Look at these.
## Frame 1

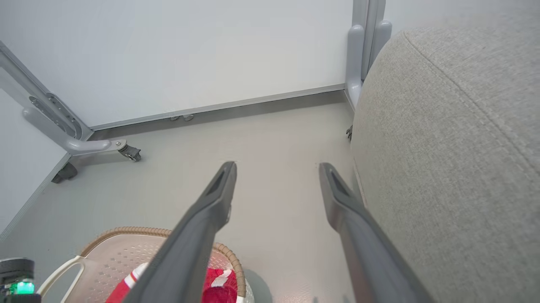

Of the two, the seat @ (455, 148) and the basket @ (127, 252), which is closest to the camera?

the seat

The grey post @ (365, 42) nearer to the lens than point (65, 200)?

yes

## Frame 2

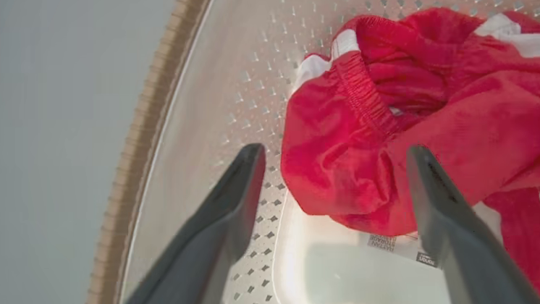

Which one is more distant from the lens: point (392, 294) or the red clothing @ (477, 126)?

point (392, 294)

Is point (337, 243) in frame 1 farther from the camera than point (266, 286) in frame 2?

yes

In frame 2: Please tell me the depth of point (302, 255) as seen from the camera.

about 28.1 centimeters

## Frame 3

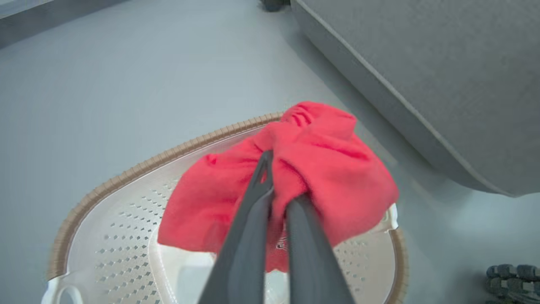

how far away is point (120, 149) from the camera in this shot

about 35.4 centimeters

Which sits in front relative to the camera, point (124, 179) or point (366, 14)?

point (124, 179)

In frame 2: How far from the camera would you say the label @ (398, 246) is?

about 25.6 centimeters

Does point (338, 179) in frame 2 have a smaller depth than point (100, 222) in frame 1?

yes

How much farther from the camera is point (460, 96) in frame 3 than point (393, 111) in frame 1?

4.9 centimeters

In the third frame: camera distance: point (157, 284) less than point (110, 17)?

yes

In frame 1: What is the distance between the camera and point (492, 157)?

about 12.3 centimeters

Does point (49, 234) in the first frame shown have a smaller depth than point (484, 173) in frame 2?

no

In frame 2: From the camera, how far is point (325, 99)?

about 21.0 centimeters

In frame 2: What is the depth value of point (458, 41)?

about 20.9 centimeters

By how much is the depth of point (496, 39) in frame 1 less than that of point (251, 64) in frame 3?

30.6 centimeters

